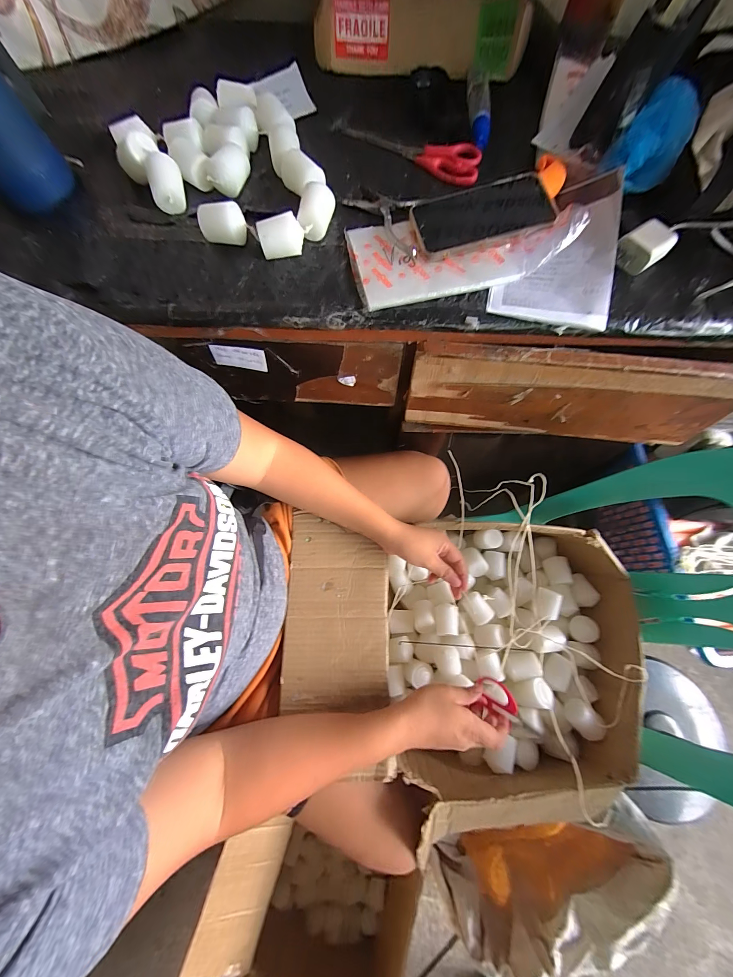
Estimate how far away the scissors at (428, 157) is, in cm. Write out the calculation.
Edges: (333, 129), (482, 152)
Actual span across the view ≈ 20.4 cm
Span in the image = √((482 − 333)² + (152 − 129)²) = 151 px
Focal length ≈ 310 px
Depth = focal length × actual span / span in the image = 310 × 20.4 / 151 = 41.9 cm
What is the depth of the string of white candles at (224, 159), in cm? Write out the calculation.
Edges: (194, 89), (293, 257)
Actual span across the view ≈ 24.2 cm
Span in the image = √((293 − 194)² + (257 − 89)²) = 195 px
Depth = focal length × actual span / span in the image = 310 × 24.2 / 195 = 38.5 cm
